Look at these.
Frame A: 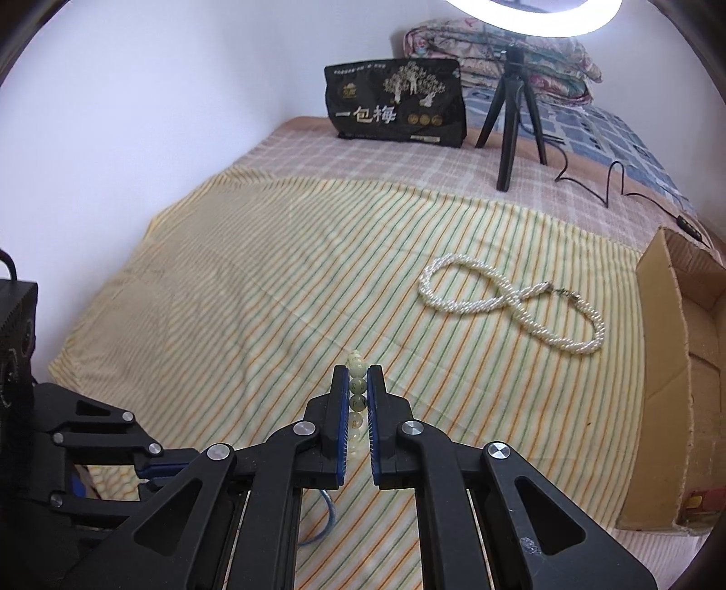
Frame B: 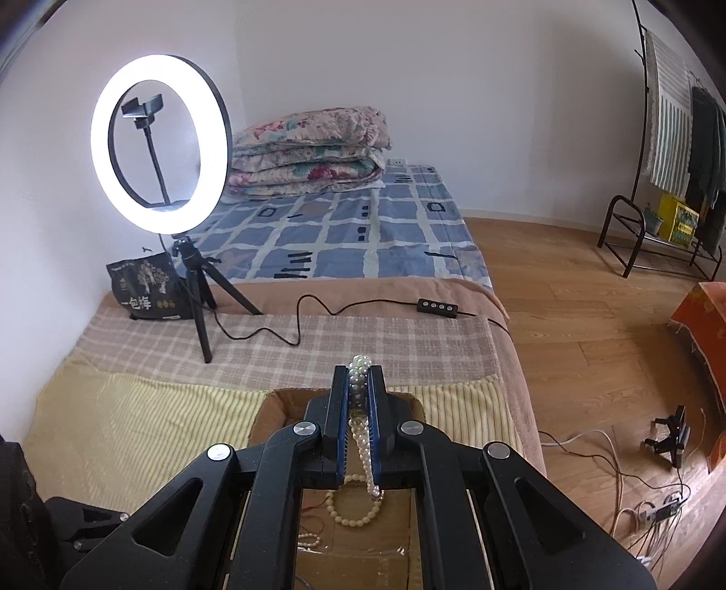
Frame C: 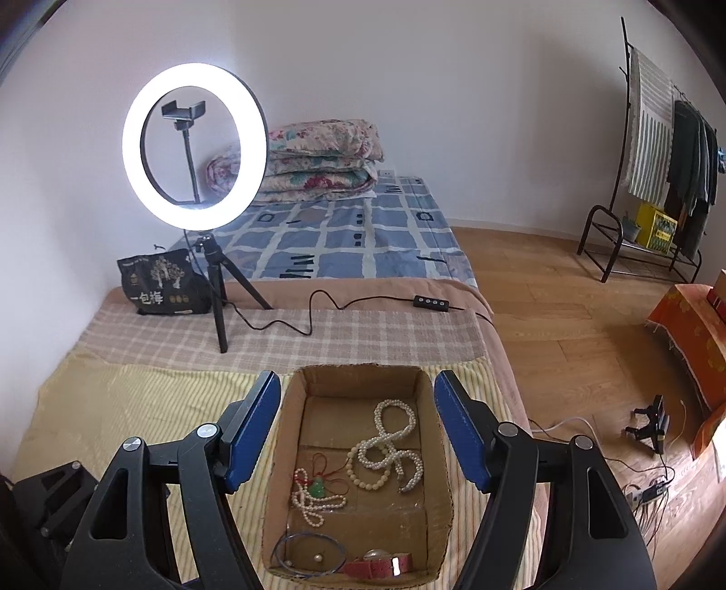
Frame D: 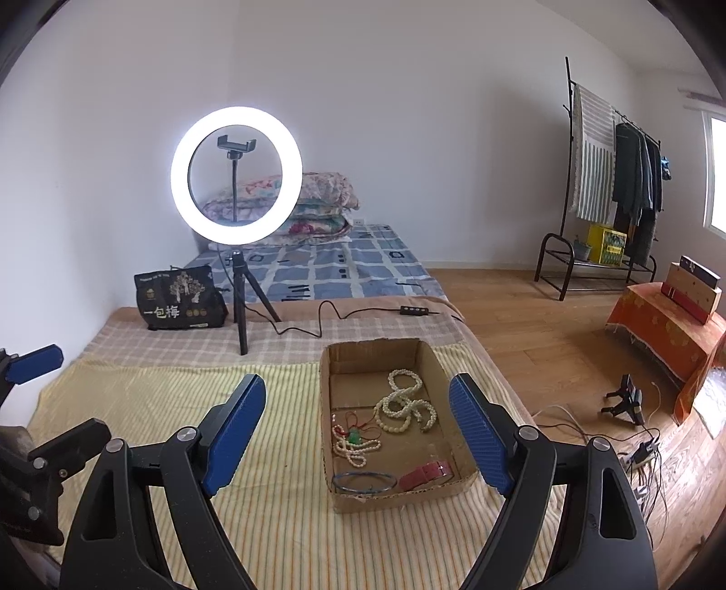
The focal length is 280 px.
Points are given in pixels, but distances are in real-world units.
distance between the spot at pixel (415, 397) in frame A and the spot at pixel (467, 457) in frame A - 10.2 cm
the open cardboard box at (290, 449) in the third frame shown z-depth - 29.3 cm
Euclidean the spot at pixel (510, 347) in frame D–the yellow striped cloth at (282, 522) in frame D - 111.0 cm
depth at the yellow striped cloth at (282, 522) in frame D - 23.5 cm
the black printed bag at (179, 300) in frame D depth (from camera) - 56.6 cm
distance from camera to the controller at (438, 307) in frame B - 45.5 cm
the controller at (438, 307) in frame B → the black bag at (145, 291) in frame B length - 57.9 cm
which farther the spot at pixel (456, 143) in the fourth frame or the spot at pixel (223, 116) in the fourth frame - the spot at pixel (456, 143) in the fourth frame
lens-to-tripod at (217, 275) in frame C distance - 43.4 cm
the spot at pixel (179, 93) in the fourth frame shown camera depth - 77.0 cm
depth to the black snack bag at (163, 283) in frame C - 49.4 cm
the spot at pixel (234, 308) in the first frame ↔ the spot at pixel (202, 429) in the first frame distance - 11.3 cm
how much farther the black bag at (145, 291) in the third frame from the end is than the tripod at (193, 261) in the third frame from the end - 8.7 cm
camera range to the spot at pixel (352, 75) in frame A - 35.3 cm
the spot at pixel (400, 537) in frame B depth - 20.4 cm
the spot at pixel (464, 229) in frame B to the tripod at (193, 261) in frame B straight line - 66.9 cm
